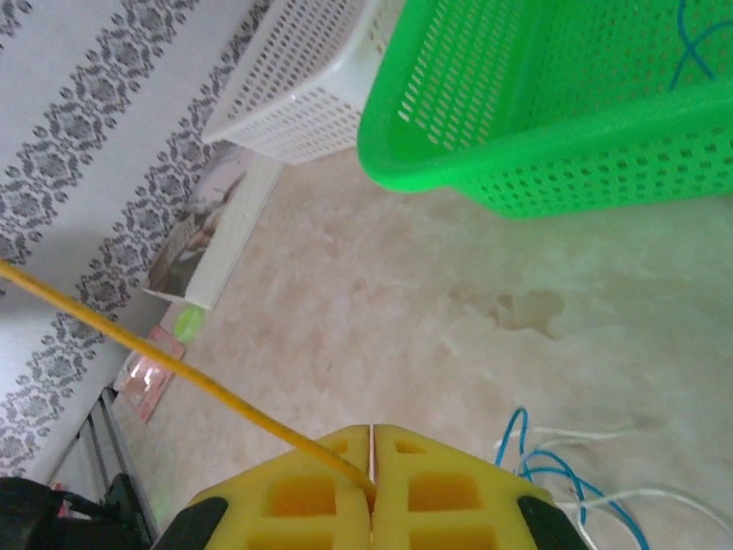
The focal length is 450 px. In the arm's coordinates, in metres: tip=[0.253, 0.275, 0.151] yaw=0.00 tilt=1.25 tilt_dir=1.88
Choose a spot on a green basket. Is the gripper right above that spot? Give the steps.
Green basket: at (541, 108)
Going straight down, the gripper lands at: (607, 536)
Gap right in the image ≈ 0.043 m (measured in the arm's xy plane; from this camera angle, the point appears left of the landing spot)
Gap up in the image ≈ 0.249 m
Image right, in the arm's axes = (cos(yaw), sin(yaw)) = (cos(0.00), sin(0.00)) = (1.000, 0.000)
Image up, in the arm's axes = (-sin(yaw), cos(yaw)) = (0.000, 1.000)
Move = gap right * image right + gap up * image up = 0.043 * (1.000, 0.000) + 0.249 * (0.000, 1.000) = (0.043, 0.249) m
Goal = tip + move = (0.253, 0.275) + (0.043, 0.249) = (0.296, 0.524) m
Length of the move = sqrt(0.043^2 + 0.249^2) = 0.253 m
Lined up (within 0.02 m)? 0.253 >= 0.02, so no
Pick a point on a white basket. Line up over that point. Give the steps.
White basket: at (296, 92)
Going straight down, the gripper lands at: (607, 536)
Gap right in the image ≈ -0.095 m
Gap up in the image ≈ 0.299 m
Image right, in the arm's axes = (cos(yaw), sin(yaw)) = (cos(0.00), sin(0.00)) = (1.000, 0.000)
Image up, in the arm's axes = (-sin(yaw), cos(yaw)) = (0.000, 1.000)
Move = gap right * image right + gap up * image up = -0.095 * (1.000, 0.000) + 0.299 * (0.000, 1.000) = (-0.095, 0.299) m
Goal = tip + move = (0.253, 0.275) + (-0.095, 0.299) = (0.158, 0.574) m
Length of the move = sqrt((-0.095)^2 + 0.299^2) = 0.314 m
Lined up already (within 0.02 m)? 0.314 >= 0.02, so no
